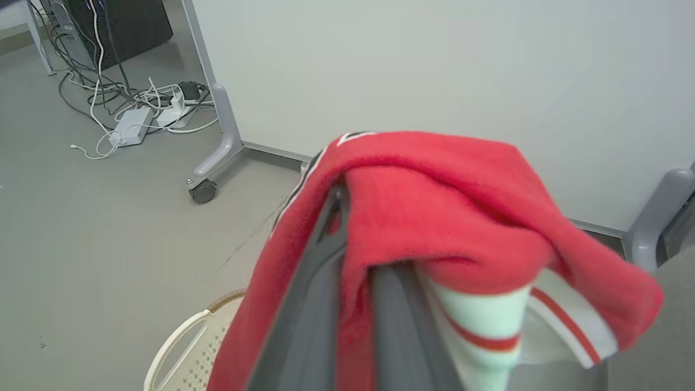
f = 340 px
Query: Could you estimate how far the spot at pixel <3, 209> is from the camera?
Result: 89.3 cm
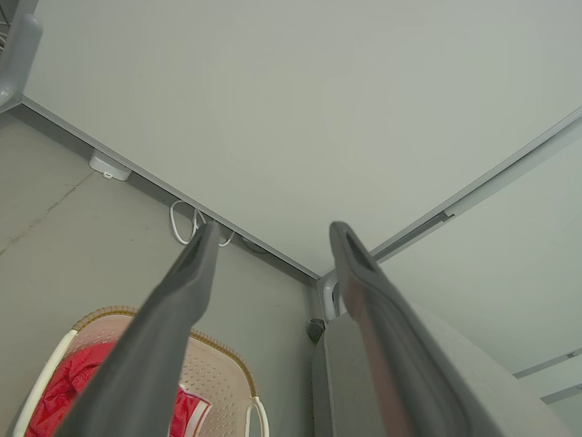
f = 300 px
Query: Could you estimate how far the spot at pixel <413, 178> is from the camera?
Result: 75.8 cm
